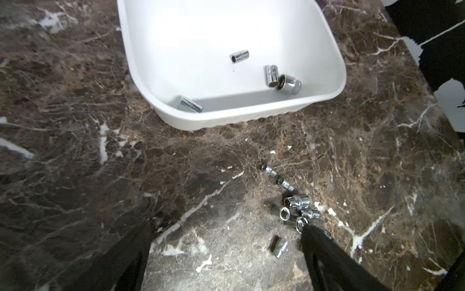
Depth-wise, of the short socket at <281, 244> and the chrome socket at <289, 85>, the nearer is the short socket.
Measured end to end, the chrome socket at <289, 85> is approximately 3.3 centimeters.
